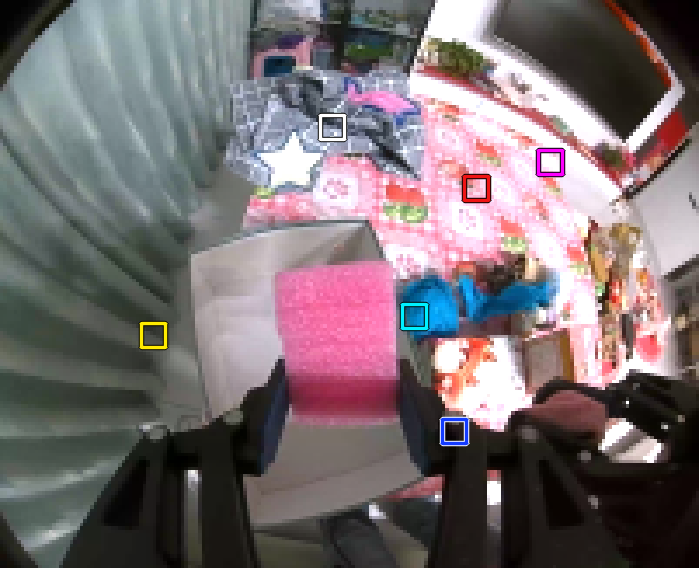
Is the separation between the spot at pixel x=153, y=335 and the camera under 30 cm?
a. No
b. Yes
a. No
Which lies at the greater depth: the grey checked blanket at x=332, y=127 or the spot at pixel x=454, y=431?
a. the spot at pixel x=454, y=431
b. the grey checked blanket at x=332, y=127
b. the grey checked blanket at x=332, y=127
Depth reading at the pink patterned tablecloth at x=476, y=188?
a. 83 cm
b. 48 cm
b. 48 cm
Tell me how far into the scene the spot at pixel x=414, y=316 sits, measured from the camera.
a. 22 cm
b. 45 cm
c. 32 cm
c. 32 cm
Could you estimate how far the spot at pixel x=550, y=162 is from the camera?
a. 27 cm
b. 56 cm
b. 56 cm
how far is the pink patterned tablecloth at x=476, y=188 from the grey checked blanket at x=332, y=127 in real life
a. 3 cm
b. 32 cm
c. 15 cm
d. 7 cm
b. 32 cm
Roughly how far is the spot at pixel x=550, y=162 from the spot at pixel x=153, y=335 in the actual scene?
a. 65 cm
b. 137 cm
b. 137 cm
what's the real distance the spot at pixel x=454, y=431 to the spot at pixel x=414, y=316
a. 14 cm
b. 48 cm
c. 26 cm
c. 26 cm
